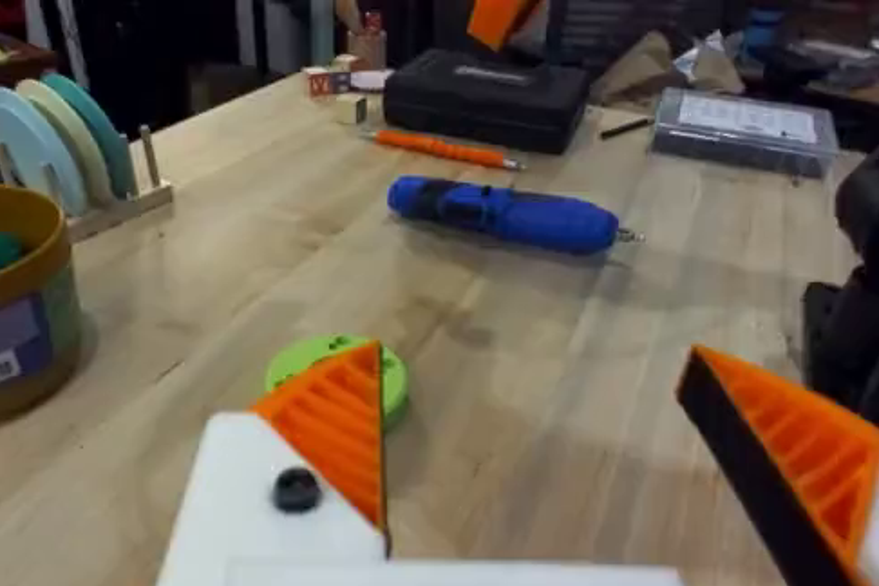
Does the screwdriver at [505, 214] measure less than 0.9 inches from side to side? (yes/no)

No.

